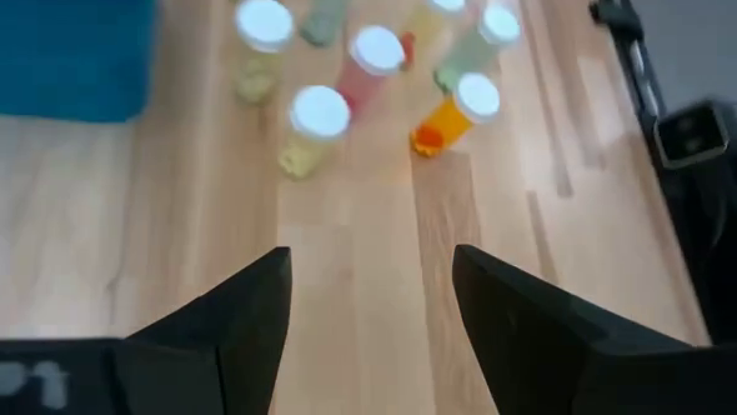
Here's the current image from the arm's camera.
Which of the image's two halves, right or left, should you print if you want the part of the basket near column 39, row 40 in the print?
Left
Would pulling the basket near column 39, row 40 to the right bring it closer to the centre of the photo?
Yes
